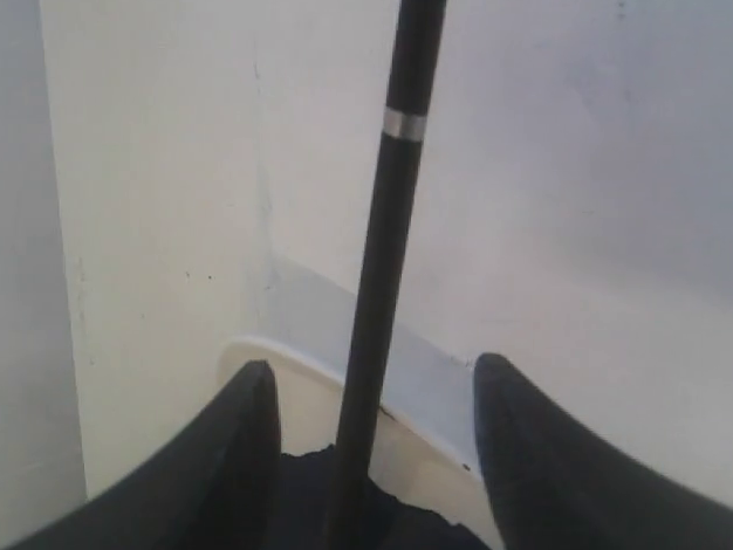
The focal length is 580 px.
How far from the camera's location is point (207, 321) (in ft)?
0.98

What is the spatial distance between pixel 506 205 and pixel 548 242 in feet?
0.05

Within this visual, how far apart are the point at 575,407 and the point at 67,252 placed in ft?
1.32

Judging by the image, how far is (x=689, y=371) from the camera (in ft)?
0.44

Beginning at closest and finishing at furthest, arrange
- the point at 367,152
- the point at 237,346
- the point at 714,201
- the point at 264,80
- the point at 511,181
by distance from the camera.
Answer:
the point at 714,201, the point at 511,181, the point at 367,152, the point at 264,80, the point at 237,346

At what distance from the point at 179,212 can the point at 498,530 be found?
0.805ft

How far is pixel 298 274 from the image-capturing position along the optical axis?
23.3 cm

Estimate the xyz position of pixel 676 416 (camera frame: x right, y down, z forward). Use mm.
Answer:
(72, 33, 138)

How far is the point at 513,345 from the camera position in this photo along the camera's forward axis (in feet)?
0.54

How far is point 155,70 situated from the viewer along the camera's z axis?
28.2 cm

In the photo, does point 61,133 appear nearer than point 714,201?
No

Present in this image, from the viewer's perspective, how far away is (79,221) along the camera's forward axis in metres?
0.41

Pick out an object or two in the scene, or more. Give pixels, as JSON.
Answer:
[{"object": "handle", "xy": [388, 227]}]

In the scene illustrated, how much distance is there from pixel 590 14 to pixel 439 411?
0.406 ft

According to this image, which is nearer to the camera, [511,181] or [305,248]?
[511,181]

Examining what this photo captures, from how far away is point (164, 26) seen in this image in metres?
0.27

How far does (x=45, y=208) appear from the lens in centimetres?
50.2

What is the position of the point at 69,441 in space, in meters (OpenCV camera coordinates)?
(-0.310, 0.174, 0.614)
